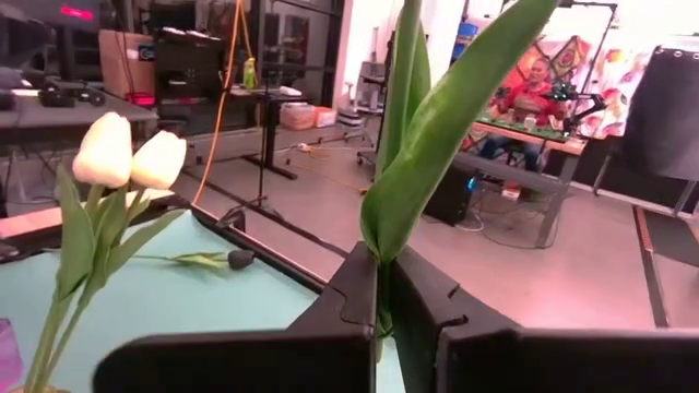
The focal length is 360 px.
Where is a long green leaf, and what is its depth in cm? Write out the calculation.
Pixel: (454, 102)
Edges: (422, 101), (467, 130)
Size in pixels = sqrt((467 - 422)^2 + (130 - 101)^2) = 54 px
True size ≈ 1.4 cm
Depth = focal length * true size / size in pixels = 360 * 1.4 / 54 = 9.3 cm
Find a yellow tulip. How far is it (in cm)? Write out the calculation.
Pixel: (158, 157)
Edges: (145, 186), (172, 133)
Size in pixels = sqrt((172 - 145)^2 + (186 - 133)^2) = 59 px
True size ≈ 4.6 cm
Depth = focal length * true size / size in pixels = 360 * 4.6 / 59 = 28.1 cm
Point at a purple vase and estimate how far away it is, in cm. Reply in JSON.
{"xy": [11, 358], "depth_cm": 37.5}
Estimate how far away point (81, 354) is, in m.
0.43
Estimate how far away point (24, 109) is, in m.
0.89
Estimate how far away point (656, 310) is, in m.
2.34
